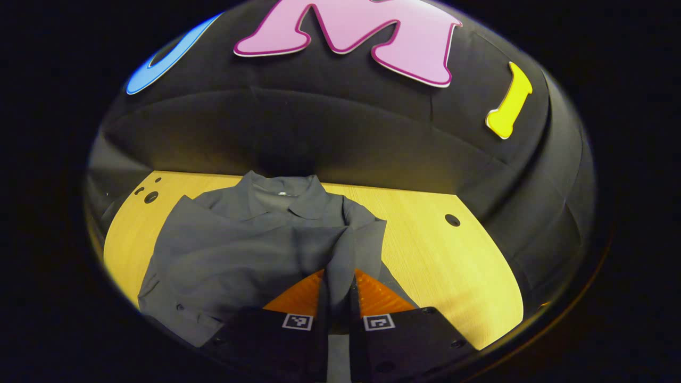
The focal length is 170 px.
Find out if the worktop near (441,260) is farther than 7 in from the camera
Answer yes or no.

Yes

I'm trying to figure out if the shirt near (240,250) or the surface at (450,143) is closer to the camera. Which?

The shirt near (240,250)

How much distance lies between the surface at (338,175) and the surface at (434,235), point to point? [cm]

28.5 cm

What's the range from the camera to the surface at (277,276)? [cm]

18.8 cm

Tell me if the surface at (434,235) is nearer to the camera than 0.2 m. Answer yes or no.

No

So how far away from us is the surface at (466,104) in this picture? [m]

0.227 m

